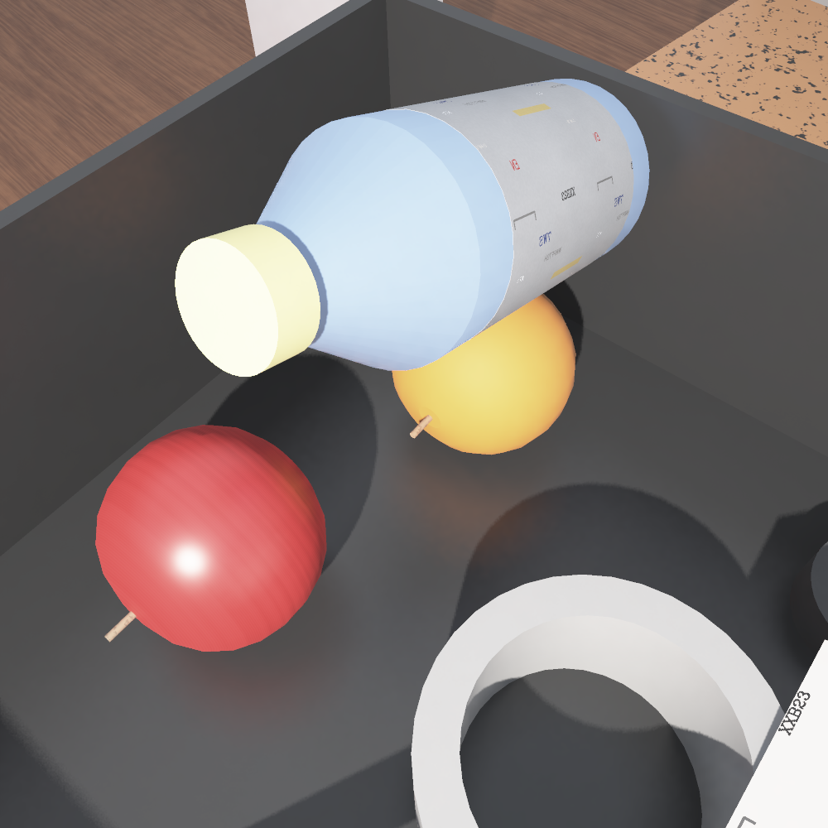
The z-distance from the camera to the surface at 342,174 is 18 cm.
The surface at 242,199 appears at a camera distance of 30 cm.
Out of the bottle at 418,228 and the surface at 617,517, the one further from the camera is the surface at 617,517.
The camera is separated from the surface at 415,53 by 31 cm.
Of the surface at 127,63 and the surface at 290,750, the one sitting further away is the surface at 127,63.
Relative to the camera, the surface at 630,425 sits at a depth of 32 cm.
